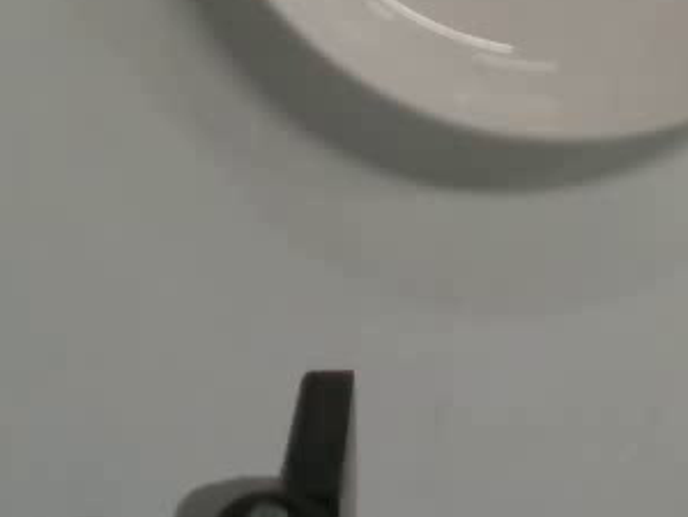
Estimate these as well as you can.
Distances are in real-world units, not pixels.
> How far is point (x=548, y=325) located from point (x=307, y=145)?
7.2 cm
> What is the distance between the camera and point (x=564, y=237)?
33.1 cm
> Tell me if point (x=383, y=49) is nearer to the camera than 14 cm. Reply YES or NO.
NO
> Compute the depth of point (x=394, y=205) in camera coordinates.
33.2 cm
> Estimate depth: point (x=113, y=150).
33.5 cm
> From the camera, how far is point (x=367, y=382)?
33.0 cm
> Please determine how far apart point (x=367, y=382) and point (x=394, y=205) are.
4.3 cm
